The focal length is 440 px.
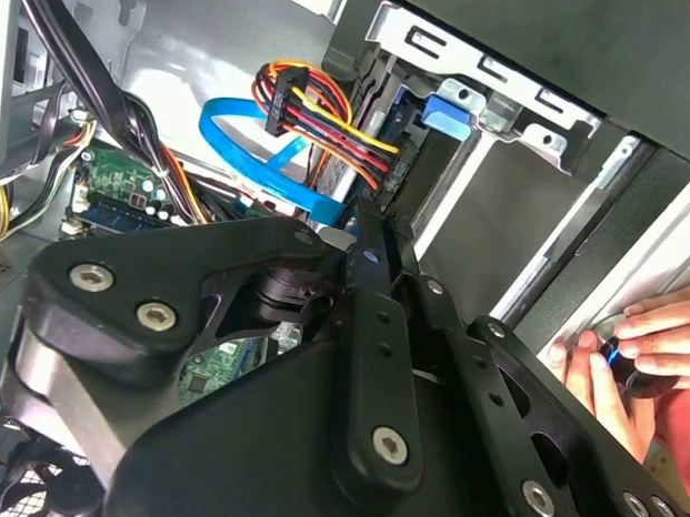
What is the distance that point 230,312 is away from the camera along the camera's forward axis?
0.339ft

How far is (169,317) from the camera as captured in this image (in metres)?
0.070

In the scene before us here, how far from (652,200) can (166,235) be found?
15.9cm

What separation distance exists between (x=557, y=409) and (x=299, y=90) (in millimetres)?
129

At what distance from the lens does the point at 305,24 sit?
0.276 m

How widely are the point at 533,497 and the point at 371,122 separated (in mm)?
132

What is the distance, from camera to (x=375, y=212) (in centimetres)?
15.0

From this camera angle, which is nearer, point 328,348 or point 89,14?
point 328,348

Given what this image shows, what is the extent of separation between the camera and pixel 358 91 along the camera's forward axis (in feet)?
0.783

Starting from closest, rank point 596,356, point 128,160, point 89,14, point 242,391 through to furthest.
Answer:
point 242,391, point 89,14, point 128,160, point 596,356

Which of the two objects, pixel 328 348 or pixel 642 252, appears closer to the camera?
pixel 328 348

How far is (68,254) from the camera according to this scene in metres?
0.070

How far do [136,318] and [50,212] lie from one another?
0.322m

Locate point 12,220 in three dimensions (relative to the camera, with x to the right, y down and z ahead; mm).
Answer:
(-233, -27, 306)

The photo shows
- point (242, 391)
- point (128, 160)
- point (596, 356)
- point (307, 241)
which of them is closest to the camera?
point (242, 391)

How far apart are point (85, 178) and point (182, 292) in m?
0.279

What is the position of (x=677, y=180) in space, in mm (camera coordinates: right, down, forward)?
(114, -27, 149)

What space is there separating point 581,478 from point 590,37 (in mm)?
119

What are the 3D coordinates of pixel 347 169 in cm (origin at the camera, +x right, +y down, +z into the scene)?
(0.1, -3.5, 17.5)

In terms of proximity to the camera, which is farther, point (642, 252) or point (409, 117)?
point (642, 252)

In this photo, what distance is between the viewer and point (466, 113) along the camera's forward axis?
153 mm

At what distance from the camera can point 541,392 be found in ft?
0.336

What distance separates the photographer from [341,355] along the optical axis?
0.267 feet
